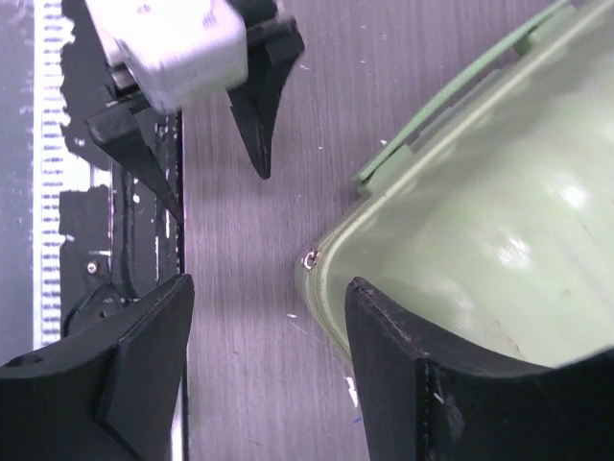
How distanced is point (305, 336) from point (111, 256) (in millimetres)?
189

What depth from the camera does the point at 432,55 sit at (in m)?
0.415

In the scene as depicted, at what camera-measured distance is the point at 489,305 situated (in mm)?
146

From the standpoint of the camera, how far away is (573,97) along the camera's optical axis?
16.9 cm

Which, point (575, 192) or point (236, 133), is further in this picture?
point (236, 133)

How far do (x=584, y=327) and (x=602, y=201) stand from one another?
44 millimetres

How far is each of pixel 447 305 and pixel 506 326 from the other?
0.019m

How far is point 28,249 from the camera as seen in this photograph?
0.344m

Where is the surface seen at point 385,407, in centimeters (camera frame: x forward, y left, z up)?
(9.7, -1.8, -4.1)

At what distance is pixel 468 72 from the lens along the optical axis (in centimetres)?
32.4

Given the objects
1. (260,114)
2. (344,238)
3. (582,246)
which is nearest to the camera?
(582,246)

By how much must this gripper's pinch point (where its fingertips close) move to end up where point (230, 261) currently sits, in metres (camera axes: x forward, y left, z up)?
(0.226, 0.055, -0.009)

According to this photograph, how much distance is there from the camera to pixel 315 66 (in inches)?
15.62

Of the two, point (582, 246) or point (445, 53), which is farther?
point (445, 53)

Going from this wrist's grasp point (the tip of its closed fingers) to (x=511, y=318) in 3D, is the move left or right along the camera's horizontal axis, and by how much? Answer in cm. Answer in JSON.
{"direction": "right", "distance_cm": 8.4}

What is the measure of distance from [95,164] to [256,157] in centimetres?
16.5

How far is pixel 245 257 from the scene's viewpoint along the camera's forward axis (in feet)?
1.235

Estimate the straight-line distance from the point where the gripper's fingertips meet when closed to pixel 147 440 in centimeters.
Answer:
6.6

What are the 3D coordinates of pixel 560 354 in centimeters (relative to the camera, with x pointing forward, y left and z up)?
(14.6, -8.5, -4.2)

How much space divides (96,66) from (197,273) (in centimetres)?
20.9

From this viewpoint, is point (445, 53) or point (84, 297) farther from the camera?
point (445, 53)

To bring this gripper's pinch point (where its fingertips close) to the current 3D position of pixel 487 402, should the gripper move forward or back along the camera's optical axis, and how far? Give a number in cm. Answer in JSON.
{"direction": "back", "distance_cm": 9.6}

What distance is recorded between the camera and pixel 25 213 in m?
0.346

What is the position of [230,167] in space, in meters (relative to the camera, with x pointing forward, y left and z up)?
(0.379, 0.071, 0.058)

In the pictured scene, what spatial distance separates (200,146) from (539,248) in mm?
301

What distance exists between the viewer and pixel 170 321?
0.379ft

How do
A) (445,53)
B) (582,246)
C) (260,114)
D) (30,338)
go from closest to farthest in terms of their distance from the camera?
(582,246)
(260,114)
(30,338)
(445,53)
